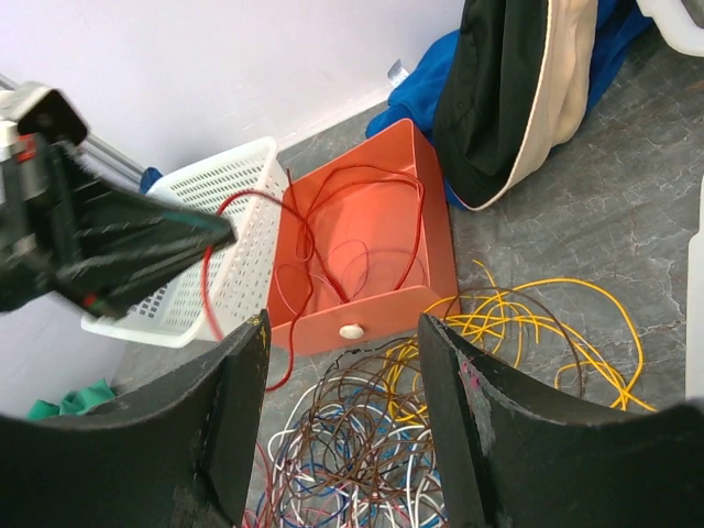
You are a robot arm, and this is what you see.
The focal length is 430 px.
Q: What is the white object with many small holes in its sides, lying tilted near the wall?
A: A plastic basket
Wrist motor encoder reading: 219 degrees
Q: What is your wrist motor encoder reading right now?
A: My wrist motor encoder reads 219 degrees.
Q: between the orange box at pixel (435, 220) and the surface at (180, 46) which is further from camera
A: the surface at (180, 46)
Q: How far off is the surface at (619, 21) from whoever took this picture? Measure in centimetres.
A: roughly 36.8 centimetres
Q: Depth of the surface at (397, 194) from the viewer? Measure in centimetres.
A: roughly 47.5 centimetres
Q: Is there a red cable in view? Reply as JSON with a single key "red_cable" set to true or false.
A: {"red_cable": true}
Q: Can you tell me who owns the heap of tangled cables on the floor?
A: No, I can't tell from the photo who owns the cables.
